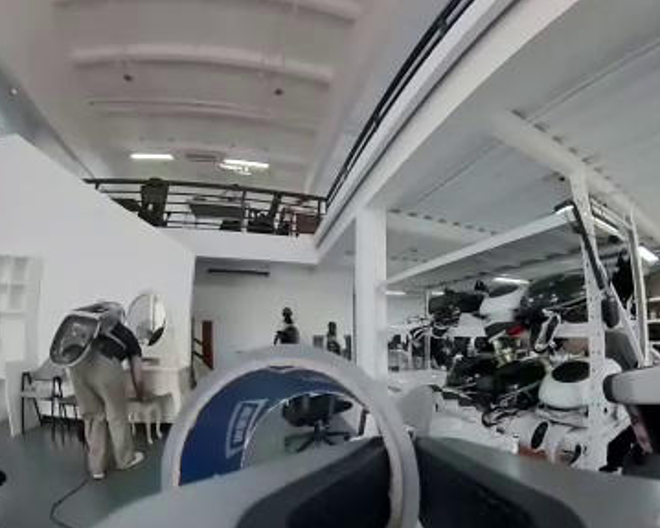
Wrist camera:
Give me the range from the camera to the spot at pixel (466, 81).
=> Looks like 133.1cm.
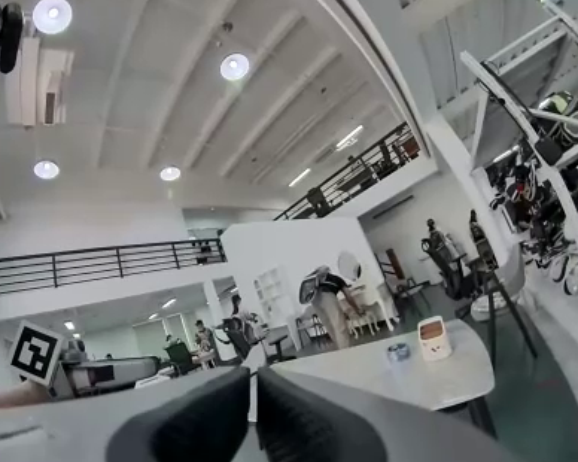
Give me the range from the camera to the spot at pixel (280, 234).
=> Looks like 529.6cm.
